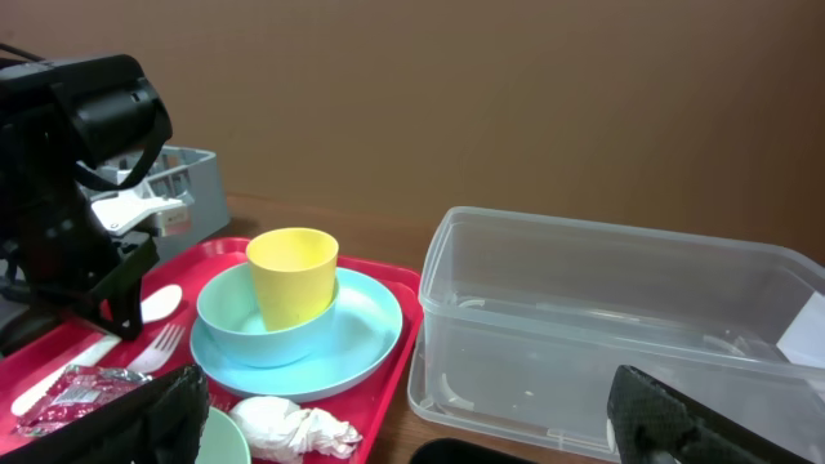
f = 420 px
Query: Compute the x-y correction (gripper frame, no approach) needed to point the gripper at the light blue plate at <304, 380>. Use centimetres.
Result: Left: 8.4 centimetres; down: 17.7 centimetres.
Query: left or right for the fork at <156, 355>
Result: Left.
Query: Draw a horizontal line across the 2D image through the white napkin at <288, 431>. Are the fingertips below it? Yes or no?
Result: No.
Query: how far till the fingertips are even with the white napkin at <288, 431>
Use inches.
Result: 4.5 inches.
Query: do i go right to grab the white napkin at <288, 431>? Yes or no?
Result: No.
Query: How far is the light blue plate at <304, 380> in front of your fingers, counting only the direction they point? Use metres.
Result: 0.182 metres.
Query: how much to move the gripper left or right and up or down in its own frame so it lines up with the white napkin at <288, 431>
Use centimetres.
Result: Left: 7.7 centimetres; down: 15.5 centimetres.
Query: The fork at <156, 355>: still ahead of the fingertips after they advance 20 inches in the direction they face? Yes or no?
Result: No.
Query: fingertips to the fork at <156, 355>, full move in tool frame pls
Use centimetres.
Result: Left: 21.2 centimetres; down: 16.7 centimetres; forward: 19.8 centimetres.
